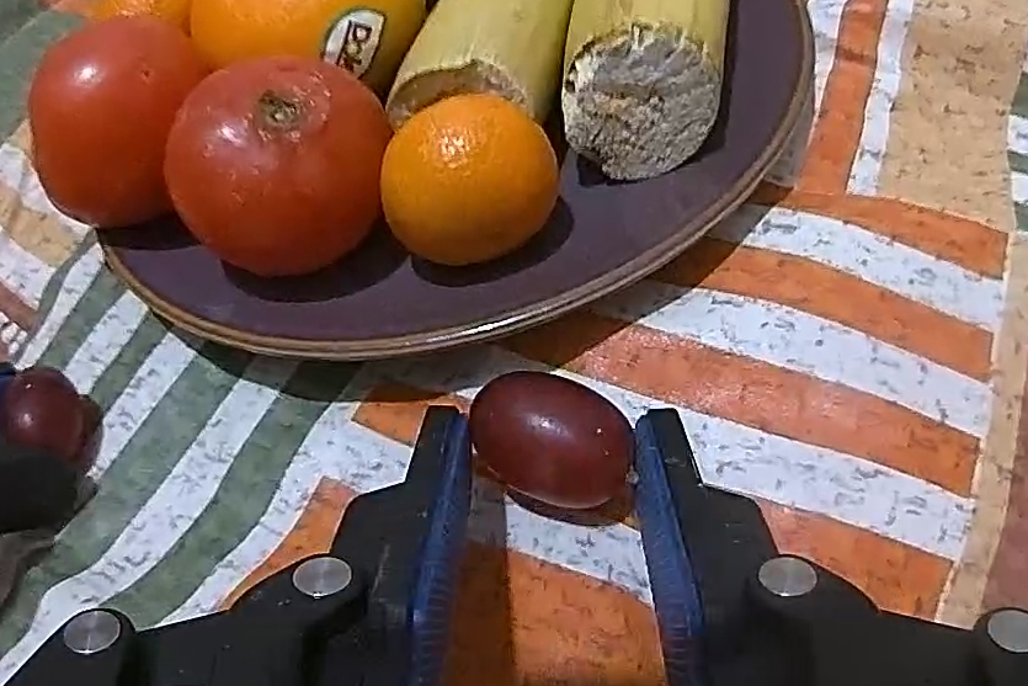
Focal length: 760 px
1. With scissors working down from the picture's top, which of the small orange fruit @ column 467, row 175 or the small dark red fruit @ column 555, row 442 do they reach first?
the small orange fruit
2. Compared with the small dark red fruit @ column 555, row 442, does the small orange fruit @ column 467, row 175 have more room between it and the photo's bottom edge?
yes
